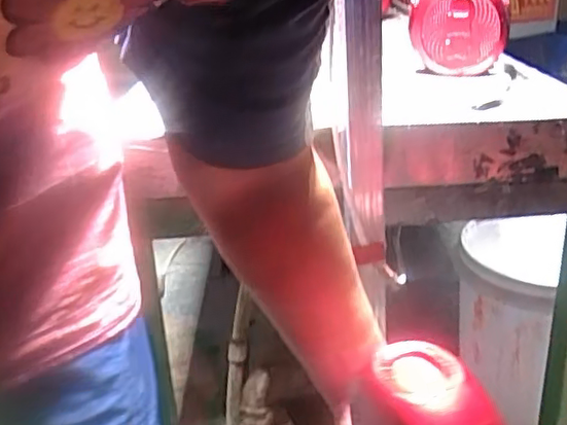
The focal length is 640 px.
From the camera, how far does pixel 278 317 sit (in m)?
0.479

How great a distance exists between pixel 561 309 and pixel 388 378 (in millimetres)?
448

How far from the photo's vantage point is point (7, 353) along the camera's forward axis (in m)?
0.471

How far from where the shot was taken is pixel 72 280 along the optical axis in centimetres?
49.6

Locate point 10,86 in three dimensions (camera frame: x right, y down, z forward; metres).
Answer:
(-0.115, -0.054, 0.286)

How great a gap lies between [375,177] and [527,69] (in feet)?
1.264

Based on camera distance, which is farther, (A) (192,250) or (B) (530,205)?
(A) (192,250)

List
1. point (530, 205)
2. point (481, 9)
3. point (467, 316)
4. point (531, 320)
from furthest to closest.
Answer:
point (467, 316), point (531, 320), point (481, 9), point (530, 205)

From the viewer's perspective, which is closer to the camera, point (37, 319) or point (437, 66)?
point (37, 319)

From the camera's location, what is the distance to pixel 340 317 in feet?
1.551

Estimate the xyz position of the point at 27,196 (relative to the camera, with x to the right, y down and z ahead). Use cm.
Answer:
(-17.1, -1.2, 45.4)

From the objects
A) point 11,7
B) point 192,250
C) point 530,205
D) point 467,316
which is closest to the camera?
point 11,7

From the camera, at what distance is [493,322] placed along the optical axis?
105.4 cm

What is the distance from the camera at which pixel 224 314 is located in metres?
1.741

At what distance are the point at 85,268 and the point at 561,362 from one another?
58.2 cm

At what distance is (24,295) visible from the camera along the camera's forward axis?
1.550 ft

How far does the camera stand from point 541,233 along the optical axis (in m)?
1.176

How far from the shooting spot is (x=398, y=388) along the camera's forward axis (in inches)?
15.39

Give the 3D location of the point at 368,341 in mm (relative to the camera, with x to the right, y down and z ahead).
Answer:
(66, 99, 490)

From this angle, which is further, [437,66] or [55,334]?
[437,66]

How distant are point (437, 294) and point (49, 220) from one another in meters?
1.356

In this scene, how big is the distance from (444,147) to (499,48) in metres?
0.280

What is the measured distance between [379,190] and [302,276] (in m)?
0.173
